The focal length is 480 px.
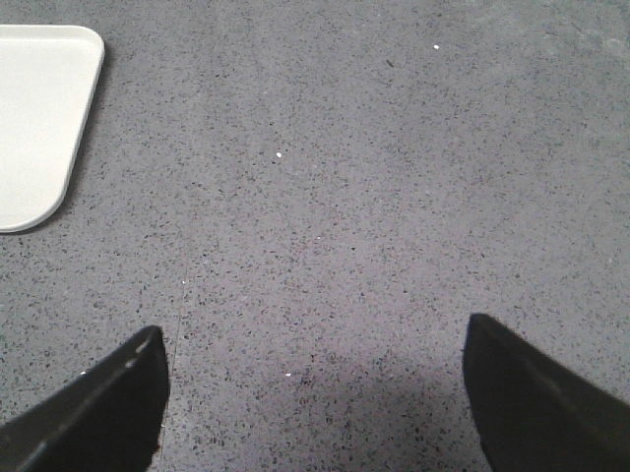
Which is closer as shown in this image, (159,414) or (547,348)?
(159,414)

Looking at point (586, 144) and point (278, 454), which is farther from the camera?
point (586, 144)

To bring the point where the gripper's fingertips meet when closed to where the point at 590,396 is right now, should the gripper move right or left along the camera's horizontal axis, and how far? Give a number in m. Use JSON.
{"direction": "right", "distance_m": 0.042}

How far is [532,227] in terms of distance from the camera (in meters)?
0.373

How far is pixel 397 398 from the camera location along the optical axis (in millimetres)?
303

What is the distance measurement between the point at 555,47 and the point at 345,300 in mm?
353

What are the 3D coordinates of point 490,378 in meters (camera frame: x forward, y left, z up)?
(0.100, -0.037, -0.031)

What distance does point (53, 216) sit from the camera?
14.22 inches

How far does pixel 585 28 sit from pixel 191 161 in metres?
0.426

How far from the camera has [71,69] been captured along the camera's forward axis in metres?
0.439

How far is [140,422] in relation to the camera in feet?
0.315

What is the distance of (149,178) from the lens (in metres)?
0.383

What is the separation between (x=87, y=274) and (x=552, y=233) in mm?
341

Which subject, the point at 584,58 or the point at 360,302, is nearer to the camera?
the point at 360,302

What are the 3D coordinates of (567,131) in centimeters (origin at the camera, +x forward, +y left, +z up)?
(42.8, -22.4, 8.2)

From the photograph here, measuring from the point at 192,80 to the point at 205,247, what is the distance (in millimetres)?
177

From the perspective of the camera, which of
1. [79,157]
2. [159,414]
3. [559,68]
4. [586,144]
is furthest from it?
[559,68]

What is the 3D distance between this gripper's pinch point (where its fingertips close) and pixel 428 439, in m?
0.211

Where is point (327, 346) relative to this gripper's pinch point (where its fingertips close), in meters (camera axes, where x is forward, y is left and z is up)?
(0.202, -0.007, -0.048)

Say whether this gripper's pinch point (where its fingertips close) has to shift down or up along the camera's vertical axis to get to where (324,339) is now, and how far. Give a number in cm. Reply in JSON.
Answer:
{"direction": "down", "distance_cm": 4.4}

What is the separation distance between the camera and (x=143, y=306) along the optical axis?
1.075 feet

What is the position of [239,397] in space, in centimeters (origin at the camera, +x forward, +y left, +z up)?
(30.0, 4.5, -10.7)

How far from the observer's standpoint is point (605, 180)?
400 millimetres

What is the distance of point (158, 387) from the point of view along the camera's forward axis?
0.105 metres

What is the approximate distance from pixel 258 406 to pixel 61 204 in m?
0.213

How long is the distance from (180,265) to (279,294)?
73mm

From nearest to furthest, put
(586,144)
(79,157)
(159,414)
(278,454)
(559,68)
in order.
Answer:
(159,414)
(278,454)
(79,157)
(586,144)
(559,68)
